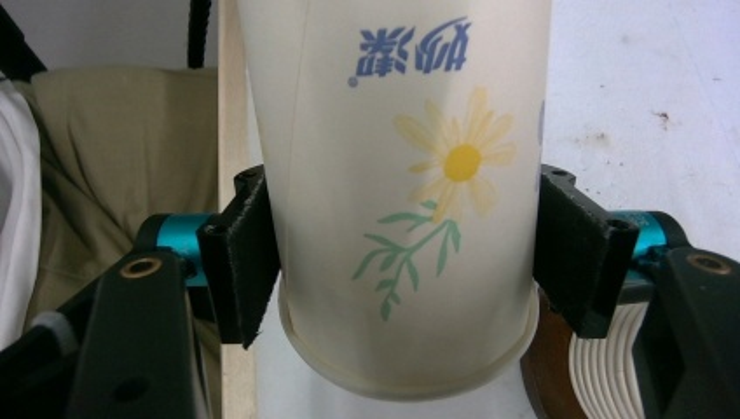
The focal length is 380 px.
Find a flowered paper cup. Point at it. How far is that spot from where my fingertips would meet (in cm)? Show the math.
Where the fingertips would meet: at (399, 231), depth: about 11.2 cm
Flowered paper cup: at (397, 191), depth: about 7.2 cm
Forward = object depth - fingertip depth = 7.2 - 11.2 = -4.0 cm
Right of the fingertips: about -0.4 cm
Down from the fingertips: about -1.0 cm
Straight-line distance = sqrt(forward^2 + right^2 + down^2) = sqrt((-4.0)^2 + (-0.4)^2 + (-1.0)^2) = 4.1 cm
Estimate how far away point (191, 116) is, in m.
0.31
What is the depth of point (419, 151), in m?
0.07
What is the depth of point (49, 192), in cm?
26.5
